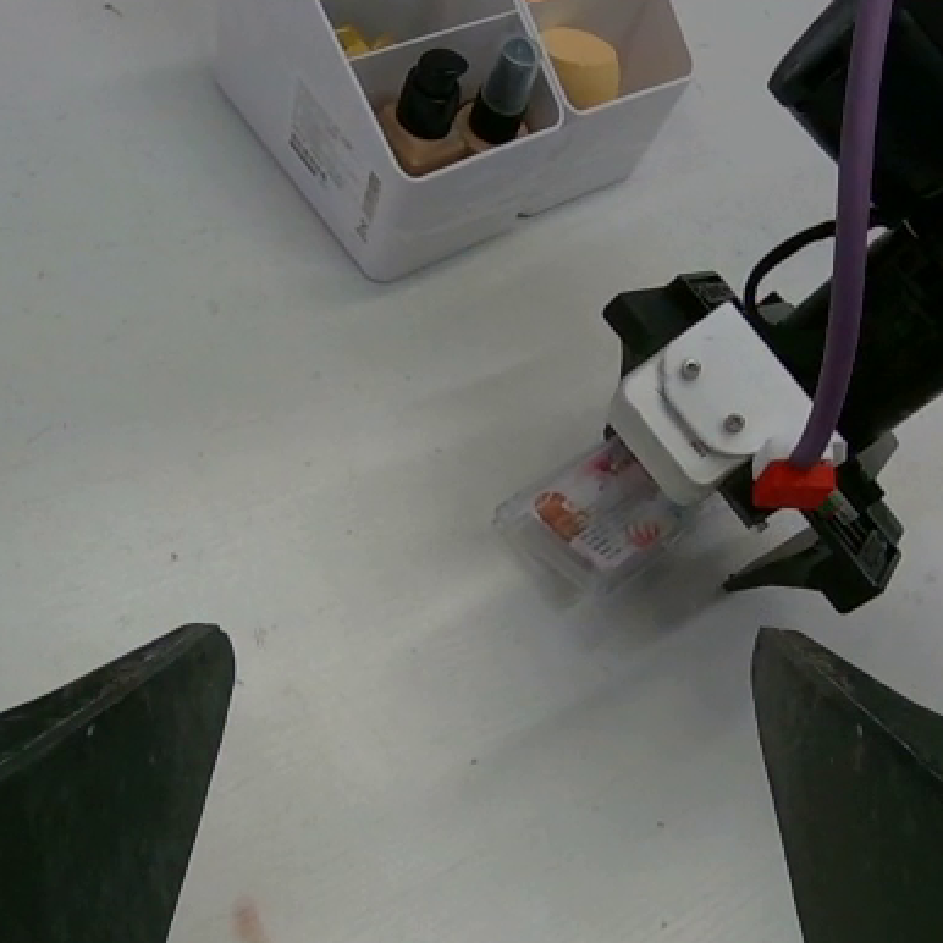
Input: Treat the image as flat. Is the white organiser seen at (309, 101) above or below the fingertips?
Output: above
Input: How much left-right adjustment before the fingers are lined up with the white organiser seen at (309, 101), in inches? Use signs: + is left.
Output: 3.5
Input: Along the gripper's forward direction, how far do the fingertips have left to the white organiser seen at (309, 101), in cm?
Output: 32.0
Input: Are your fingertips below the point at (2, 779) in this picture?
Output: no
